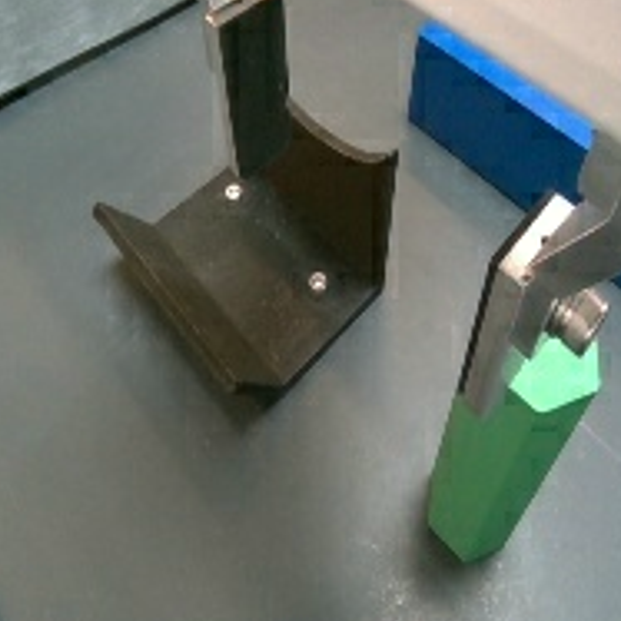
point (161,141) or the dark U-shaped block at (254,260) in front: The dark U-shaped block at (254,260)
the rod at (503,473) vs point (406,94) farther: Point (406,94)
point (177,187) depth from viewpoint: 34.5 centimeters
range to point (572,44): 6.7 centimeters
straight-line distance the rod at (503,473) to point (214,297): 17.5 centimeters
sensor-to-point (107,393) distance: 27.1 centimeters
